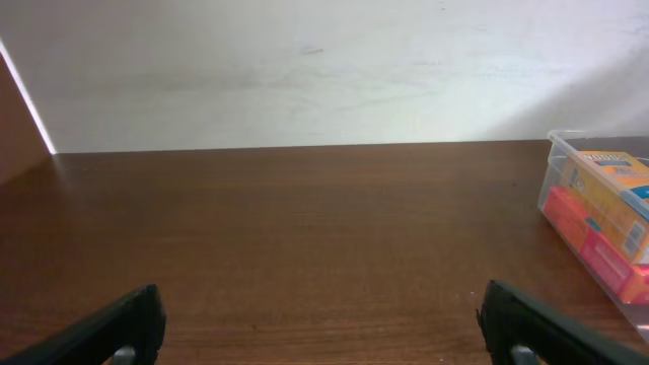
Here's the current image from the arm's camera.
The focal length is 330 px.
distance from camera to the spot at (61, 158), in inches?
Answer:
25 in.
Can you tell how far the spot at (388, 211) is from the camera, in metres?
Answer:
0.44 m.
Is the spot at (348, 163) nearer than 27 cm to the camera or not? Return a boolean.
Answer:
False
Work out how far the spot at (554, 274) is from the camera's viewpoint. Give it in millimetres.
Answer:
327 mm.
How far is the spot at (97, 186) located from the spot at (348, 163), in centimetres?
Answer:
42 cm.
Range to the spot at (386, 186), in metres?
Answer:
0.50 m.
